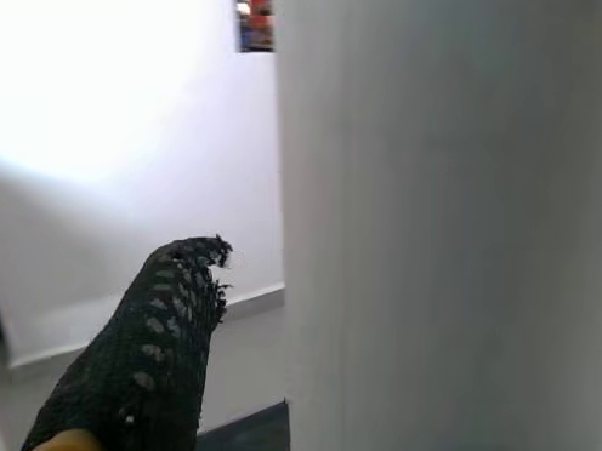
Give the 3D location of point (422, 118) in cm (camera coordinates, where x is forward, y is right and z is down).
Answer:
(5.7, 1.4, -1.2)

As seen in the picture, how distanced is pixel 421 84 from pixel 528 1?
0.044 ft

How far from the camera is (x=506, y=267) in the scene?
0.062 m

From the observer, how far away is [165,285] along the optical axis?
0.079m

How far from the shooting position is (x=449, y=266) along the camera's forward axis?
0.203 feet

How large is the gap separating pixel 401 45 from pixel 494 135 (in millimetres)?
15

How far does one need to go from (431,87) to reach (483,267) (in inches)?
0.91

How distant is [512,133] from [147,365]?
52mm

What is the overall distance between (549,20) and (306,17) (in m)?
0.027

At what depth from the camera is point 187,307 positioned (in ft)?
0.240

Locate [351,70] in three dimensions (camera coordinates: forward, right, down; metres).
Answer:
(0.058, 0.006, -0.018)

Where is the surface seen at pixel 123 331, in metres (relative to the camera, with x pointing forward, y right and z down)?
(0.066, -0.024, 0.015)

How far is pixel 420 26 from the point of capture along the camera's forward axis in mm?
54

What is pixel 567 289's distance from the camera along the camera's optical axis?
0.206 ft

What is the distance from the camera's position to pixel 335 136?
0.062 meters

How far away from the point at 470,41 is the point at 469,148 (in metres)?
0.012

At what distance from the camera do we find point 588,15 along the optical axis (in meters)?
0.053

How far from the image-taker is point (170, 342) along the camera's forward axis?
6.6cm
